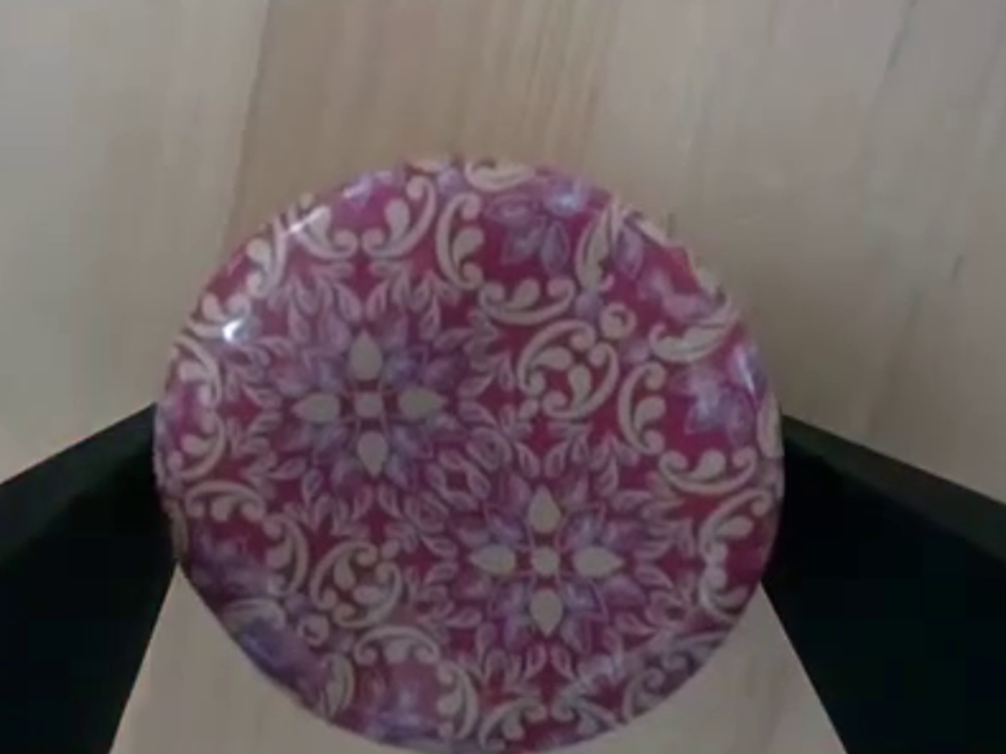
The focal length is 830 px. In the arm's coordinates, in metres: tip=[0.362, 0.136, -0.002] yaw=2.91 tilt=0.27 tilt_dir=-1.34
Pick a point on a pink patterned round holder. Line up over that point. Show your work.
Pink patterned round holder: at (472, 444)
Where the gripper would land: (470, 440)
Gap right in the image ~ 0.000 m
Gap up in the image ~ 0.008 m
Image right, in the arm's axes = (cos(yaw), sin(yaw)) = (cos(2.91), sin(2.91)) = (-0.973, 0.230)
Image up, in the arm's axes = (-sin(yaw), cos(yaw)) = (-0.230, -0.973)
Move = gap right * image right + gap up * image up = 0.000 * (-0.973, 0.230) + 0.008 * (-0.230, -0.973) = (-0.002, -0.008) m
Target = tip + move = (0.362, 0.136) + (-0.002, -0.008) = (0.360, 0.128) m
Distance to move = sqrt((-0.002)**2 + (-0.008)**2) = 0.008 m
Lined up before moving (within 0.02 m)? 0.008 < 0.02, so yes
